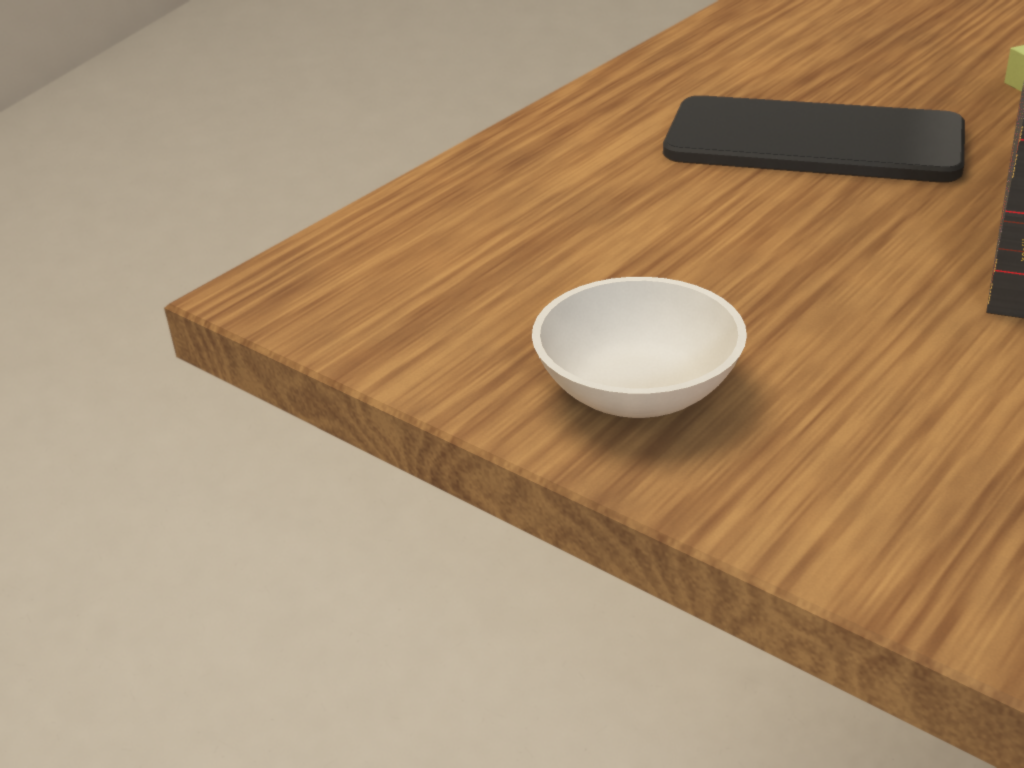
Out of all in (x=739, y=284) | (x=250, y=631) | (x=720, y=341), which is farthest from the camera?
(x=250, y=631)

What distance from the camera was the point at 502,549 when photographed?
1511 mm

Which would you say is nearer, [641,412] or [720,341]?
[641,412]

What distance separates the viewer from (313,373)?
0.50m

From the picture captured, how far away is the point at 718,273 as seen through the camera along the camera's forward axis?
1.784 ft

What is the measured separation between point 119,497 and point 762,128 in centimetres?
120.6

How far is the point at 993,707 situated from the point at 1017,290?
202 mm

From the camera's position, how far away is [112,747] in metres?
1.30

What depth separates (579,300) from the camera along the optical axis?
0.49m

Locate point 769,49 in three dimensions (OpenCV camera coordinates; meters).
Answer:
(0.154, -0.200, 0.752)

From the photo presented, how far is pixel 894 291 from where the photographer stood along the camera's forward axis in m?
0.52

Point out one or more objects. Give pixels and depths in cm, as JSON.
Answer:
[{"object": "bowl", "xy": [639, 344], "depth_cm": 49.3}]

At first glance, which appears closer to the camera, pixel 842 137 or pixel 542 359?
pixel 542 359

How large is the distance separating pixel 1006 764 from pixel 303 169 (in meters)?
2.17

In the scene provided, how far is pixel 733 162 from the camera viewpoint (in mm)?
624

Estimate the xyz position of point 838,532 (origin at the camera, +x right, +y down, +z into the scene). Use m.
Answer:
(0.106, 0.048, 0.407)

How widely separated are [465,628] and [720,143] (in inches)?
34.87

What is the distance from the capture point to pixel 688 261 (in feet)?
1.82
